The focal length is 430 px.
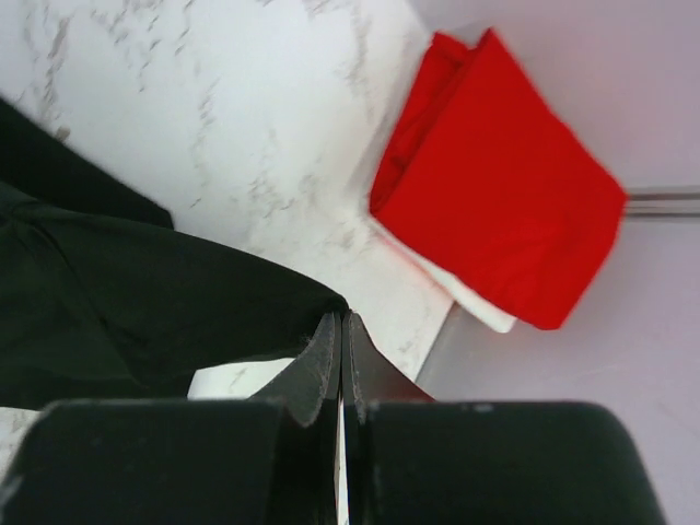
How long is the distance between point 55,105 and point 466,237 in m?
0.332

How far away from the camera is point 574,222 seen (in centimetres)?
43.8

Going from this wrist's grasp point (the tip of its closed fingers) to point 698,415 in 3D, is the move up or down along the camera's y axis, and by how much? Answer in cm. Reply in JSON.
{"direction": "down", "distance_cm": 11.1}

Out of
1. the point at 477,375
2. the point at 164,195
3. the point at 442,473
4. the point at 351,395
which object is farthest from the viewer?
the point at 477,375

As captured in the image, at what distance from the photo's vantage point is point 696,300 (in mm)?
415

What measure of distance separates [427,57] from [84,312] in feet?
1.166

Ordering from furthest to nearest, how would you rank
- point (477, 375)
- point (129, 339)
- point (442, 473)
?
point (477, 375)
point (129, 339)
point (442, 473)

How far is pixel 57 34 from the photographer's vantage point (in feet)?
0.869

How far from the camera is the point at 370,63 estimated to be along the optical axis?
1.354ft

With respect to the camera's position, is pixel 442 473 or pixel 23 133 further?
pixel 23 133

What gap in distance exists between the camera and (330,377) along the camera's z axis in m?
0.089

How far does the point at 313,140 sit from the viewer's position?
0.383 meters

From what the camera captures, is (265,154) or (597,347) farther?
(597,347)

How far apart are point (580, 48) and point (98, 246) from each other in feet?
1.393

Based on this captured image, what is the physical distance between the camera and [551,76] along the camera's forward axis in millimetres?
425

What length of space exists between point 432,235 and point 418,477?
362 mm

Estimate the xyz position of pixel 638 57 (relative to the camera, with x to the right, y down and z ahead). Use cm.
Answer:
(25.2, -17.9, 36.7)

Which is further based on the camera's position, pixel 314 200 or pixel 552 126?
pixel 552 126

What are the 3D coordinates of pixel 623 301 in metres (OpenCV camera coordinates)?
(0.299, 0.041, 0.458)

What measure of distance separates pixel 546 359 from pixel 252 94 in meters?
0.411

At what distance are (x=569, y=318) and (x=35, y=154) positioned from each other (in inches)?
20.41

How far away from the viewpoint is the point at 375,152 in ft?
1.399

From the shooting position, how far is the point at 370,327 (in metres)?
0.443

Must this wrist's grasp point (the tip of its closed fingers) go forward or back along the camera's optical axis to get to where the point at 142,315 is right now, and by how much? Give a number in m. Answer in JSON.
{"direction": "forward", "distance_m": 0.092}

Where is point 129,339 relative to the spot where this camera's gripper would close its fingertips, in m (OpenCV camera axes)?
(-0.125, 0.023, 0.097)

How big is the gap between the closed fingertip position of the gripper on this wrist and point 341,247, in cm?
26.6

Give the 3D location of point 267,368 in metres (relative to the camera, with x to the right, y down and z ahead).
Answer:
(-0.071, 0.092, 0.377)
